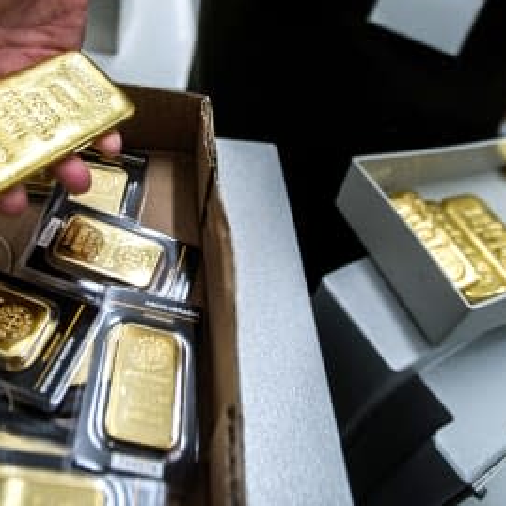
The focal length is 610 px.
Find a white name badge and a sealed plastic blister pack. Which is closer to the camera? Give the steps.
White name badge: pixel (426, 8), depth ≈ 42.1 cm
Sealed plastic blister pack: pixel (142, 390), depth ≈ 26.4 cm
Comparison: 26.4 < 42.1
Closer: sealed plastic blister pack
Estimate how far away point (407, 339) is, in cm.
33.7
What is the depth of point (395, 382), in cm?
33.7
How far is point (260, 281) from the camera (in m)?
0.325
